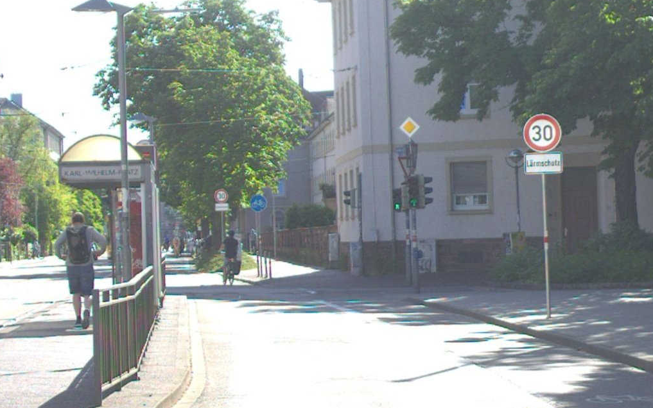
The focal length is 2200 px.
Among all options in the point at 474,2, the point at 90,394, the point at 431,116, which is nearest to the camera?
the point at 90,394

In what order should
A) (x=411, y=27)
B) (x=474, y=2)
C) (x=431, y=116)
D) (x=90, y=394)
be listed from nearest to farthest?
(x=90, y=394) → (x=431, y=116) → (x=474, y=2) → (x=411, y=27)

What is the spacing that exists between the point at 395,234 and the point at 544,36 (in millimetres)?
10120

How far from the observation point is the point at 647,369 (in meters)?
23.5

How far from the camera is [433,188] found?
5665 cm

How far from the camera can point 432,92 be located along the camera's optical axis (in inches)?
2749

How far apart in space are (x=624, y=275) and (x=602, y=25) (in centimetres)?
655

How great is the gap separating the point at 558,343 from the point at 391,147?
41.9m

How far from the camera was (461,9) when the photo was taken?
207 ft

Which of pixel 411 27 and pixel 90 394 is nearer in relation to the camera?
pixel 90 394

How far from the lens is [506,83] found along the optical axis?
63834 millimetres

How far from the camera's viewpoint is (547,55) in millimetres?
60552

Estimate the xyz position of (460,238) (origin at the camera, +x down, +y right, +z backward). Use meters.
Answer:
(1.07, 4.24, -69.42)

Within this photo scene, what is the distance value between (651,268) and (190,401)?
26.1 meters

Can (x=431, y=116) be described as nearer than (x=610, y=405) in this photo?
No

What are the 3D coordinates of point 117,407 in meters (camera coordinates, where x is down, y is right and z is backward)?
(1.67, -1.71, -18.13)

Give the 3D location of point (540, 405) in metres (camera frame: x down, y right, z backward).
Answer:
(1.76, 1.88, -19.26)

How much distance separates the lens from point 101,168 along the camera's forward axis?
33.7 meters

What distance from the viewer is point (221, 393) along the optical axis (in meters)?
20.9

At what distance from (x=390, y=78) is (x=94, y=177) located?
37.1m

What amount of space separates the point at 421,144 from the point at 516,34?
19.2 feet

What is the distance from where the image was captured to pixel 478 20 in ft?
210
